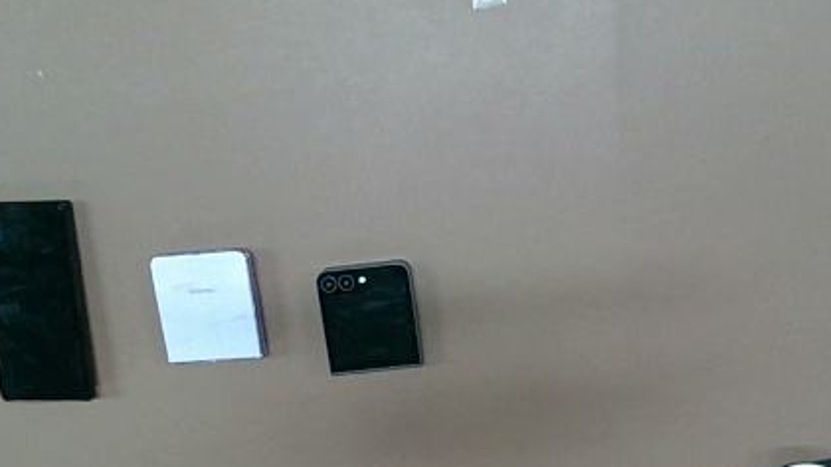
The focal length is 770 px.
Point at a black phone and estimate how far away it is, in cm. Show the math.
Pixel: (24, 238)
Edge pixels: (21, 203), (48, 399)
Size in pixels = √((48 − 21)² + (399 − 203)²) = 198 px
True size ≈ 15.4 cm
Distance = focal length × true size / size in pixels = 770 × 15.4 / 198 = 59.9 cm
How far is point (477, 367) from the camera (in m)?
0.61
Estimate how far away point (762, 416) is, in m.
0.62
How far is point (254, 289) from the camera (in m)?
0.59
